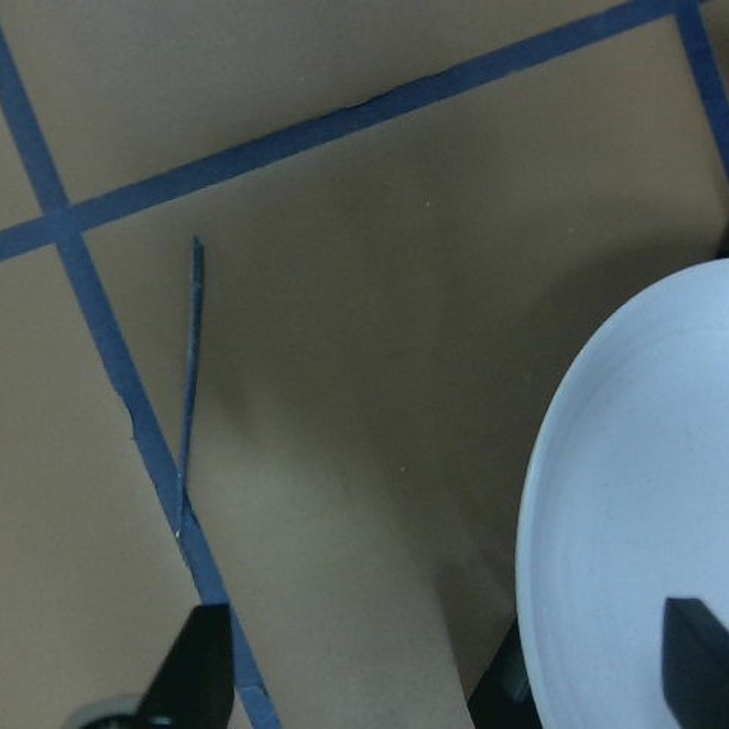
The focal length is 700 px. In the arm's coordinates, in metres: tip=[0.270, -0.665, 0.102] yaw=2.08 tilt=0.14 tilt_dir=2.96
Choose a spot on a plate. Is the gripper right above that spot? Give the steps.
Plate: at (697, 470)
Where the gripper would land: (399, 523)
Error right in the picture ≈ 0.103 m
Error up in the picture ≈ 0.019 m
Picture right, in the arm's axes = (cos(yaw), sin(yaw)) = (cos(2.08), sin(2.08)) = (-0.487, 0.873)
Picture up, in the arm's axes = (-sin(yaw), cos(yaw)) = (-0.873, -0.487)
Move = error right × picture right + error up × picture up = 0.103 × (-0.487, 0.873) + 0.019 × (-0.873, -0.487) = (-0.067, 0.081) m
Goal = tip + move = (0.270, -0.665) + (-0.067, 0.081) = (0.203, -0.584) m
Distance to move = √((-0.067)² + 0.081²) = 0.105 m
Lined up (within 0.02 m)? 0.105 ≥ 0.02, so no
